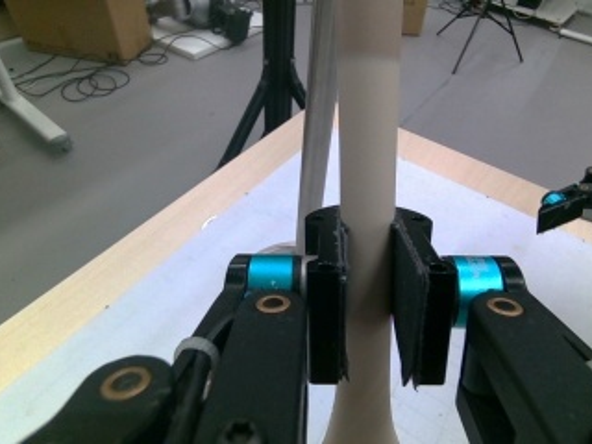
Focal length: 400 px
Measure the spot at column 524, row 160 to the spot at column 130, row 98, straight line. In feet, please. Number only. 5.7
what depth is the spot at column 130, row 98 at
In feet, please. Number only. 6.0
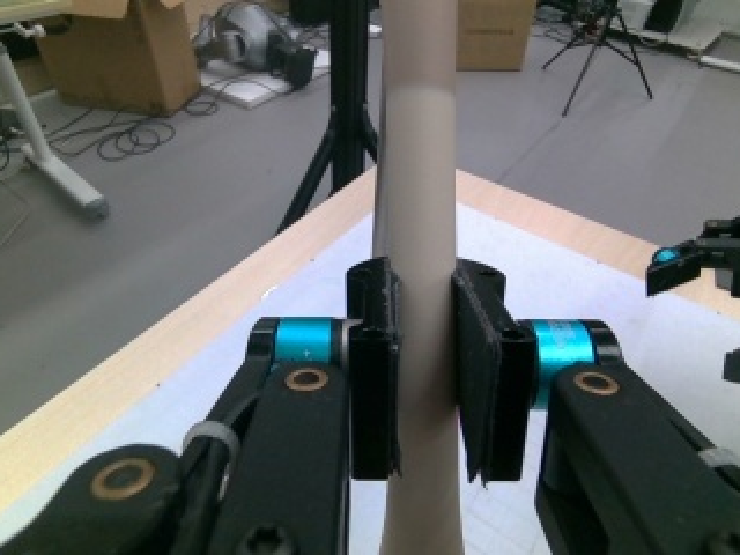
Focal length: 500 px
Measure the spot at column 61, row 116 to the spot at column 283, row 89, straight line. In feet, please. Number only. 3.0
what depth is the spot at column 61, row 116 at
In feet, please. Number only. 6.8
